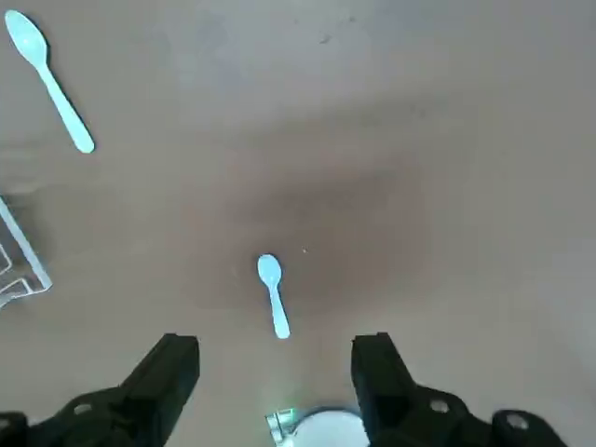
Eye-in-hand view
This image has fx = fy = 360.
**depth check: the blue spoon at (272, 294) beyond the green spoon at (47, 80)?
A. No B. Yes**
B.

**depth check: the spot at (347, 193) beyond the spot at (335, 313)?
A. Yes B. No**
B.

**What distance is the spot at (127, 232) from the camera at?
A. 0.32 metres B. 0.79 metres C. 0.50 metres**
C.

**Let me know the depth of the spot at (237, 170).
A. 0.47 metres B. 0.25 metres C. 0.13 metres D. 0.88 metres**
A.

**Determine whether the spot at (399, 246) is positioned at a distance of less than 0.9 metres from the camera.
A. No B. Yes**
B.

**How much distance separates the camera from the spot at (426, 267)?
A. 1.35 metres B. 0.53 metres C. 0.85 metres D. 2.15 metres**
B.

